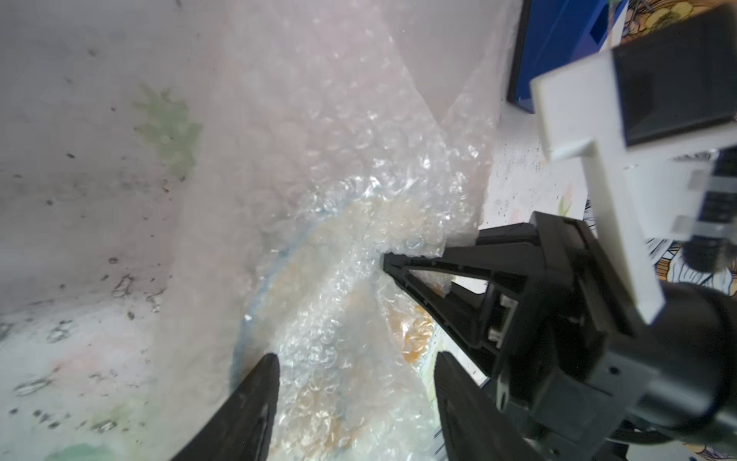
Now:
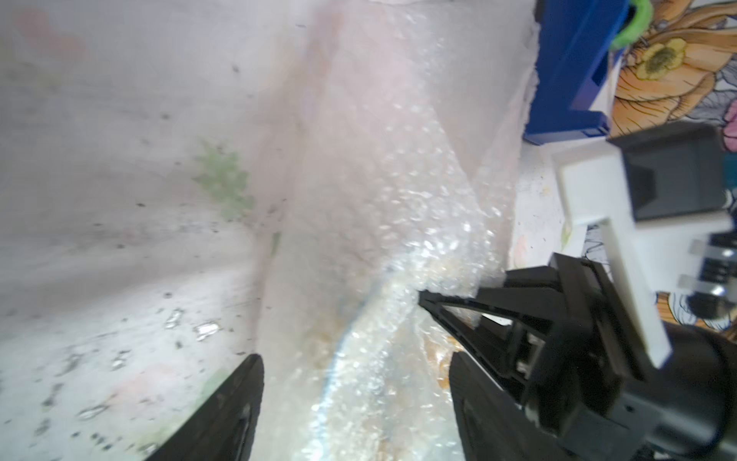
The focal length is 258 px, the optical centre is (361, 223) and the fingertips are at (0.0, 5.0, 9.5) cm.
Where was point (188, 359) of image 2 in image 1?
[143, 331]
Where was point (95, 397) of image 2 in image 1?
[34, 370]
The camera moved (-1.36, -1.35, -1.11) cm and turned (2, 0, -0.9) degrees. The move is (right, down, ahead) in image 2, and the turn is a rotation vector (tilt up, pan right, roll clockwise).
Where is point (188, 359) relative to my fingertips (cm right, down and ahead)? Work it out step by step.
Match in image 1: (143, 331)
Lens distortion: small
Without the rotation = (143, 331) rotated by (-2, 0, 0.9) degrees = (138, 338)
Disparity in x = 138 - 188 = -50 px
Pixels from centre = 138 - 361 = -223 px
Depth = (focal length * move right - pixels from centre * move ahead) / disparity = (258 * (-1.36) - (-223) * (-1.11)) / (-50) = (-350.88 - 247.53) / (-50) = -598.41 / (-50) = 12.0 cm
Right of the camera ~ -8.0 cm
Down from the camera ~ 5.9 cm
From the fingertips = (right, down, depth) - fingertips = (-8.0, 5.9, 12.0) - (0.0, 5.0, 9.5) = (-8.0, 0.9, 2.5) cm
Between the fingers? no
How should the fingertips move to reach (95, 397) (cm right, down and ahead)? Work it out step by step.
Match in image 1: (34, 370)
Lens distortion: small
Without the rotation = (34, 370) rotated by (-2, 0, 0.9) degrees = (25, 377)
Disparity in x = 25 - 95 = -70 px
Pixels from centre = 25 - 361 = -336 px
Depth = (focal length * move right - pixels from centre * move ahead) / disparity = (258 * (-1.36) - (-336) * (-1.11)) / (-70) = (-350.88 - 372.96) / (-70) = -723.84 / (-70) = 10.3 cm
Right of the camera ~ -10.6 cm
Down from the camera ~ 6.5 cm
From the fingertips = (right, down, depth) - fingertips = (-10.6, 6.5, 10.3) - (0.0, 5.0, 9.5) = (-10.6, 1.5, 0.8) cm
Between the fingers? no
